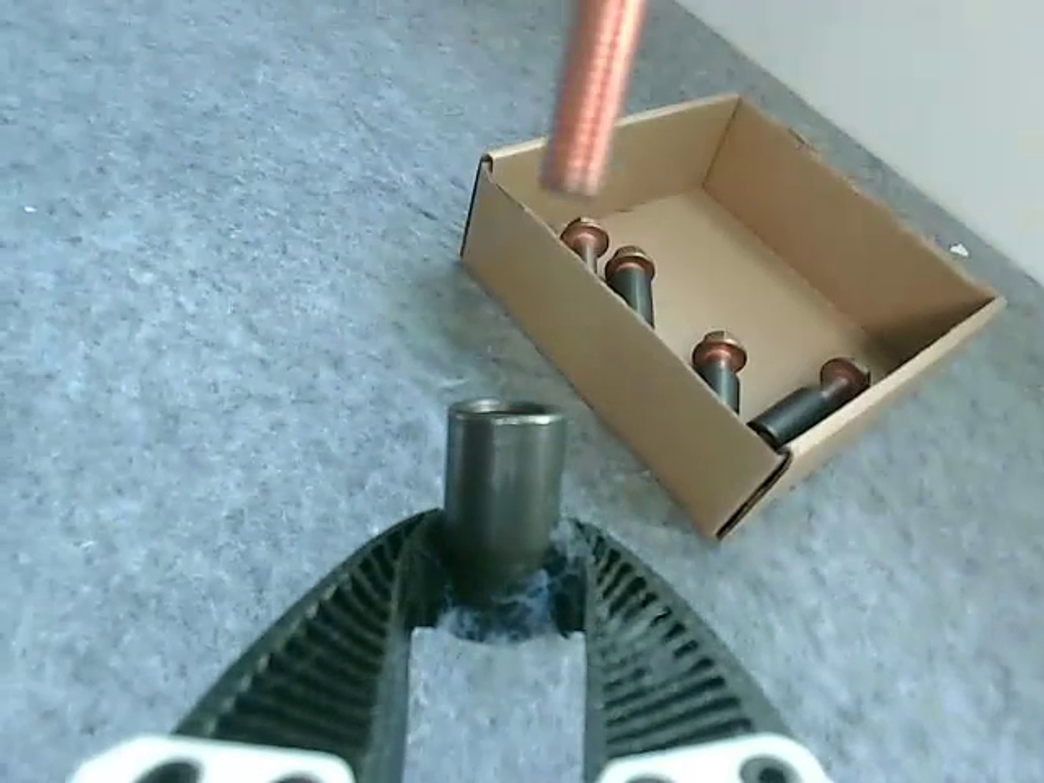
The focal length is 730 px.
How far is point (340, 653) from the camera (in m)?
0.090
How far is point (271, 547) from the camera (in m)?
0.204
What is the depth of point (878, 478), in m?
0.282
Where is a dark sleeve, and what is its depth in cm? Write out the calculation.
Pixel: (508, 483)
Endpoints: (495, 598), (508, 403)
Apparent size = √((508 − 495)² + (598 − 403)²) = 195 px
Actual size ≈ 2.9 cm
Depth = focal length × actual size ÷ apparent size = 730 × 2.9 ÷ 195 = 10.9 cm
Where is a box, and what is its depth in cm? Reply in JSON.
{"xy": [849, 247], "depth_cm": 32.5}
